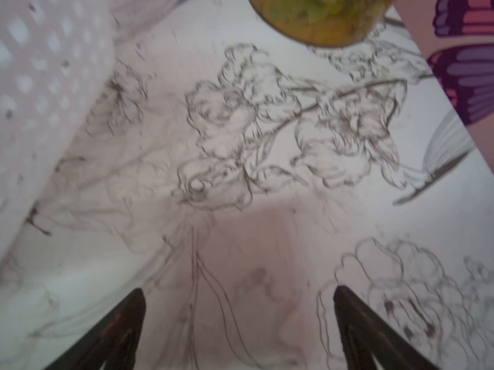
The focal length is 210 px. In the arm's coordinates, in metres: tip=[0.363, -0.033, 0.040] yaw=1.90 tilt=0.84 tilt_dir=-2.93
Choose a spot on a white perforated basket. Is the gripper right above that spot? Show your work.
White perforated basket: pixel (31, 54)
Where the gripper would land: (234, 292)
Gap right in the picture ≈ -0.092 m
Gap up in the picture ≈ 0.089 m
Picture right, in the arm's axes = (cos(yaw), sin(yaw)) = (cos(1.90), sin(1.90)) = (-0.323, 0.946)
Picture up, in the arm's axes = (-sin(yaw), cos(yaw)) = (-0.946, -0.323)
Move = gap right × picture right + gap up × picture up = -0.092 × (-0.323, 0.946) + 0.089 × (-0.946, -0.323) = (-0.054, -0.116) m
Target = tip + move = (0.363, -0.033) + (-0.054, -0.116) = (0.309, -0.149) m
Length of the move = √((-0.054)² + (-0.116)²) = 0.128 m
Lined up (within 0.02 m)? 0.128 ≥ 0.02, so no
